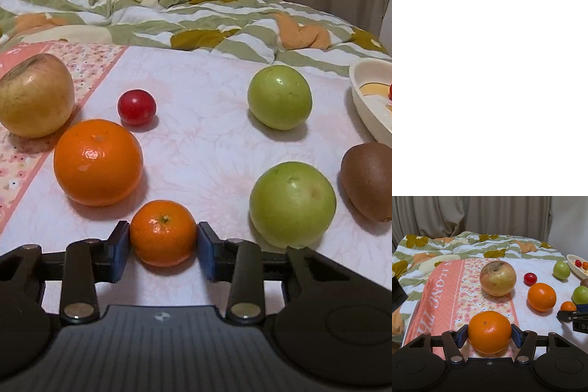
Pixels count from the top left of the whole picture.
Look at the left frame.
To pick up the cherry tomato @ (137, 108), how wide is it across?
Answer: about 31 millimetres
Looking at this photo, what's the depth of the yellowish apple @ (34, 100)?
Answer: about 193 millimetres
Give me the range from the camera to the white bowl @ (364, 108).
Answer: about 209 millimetres
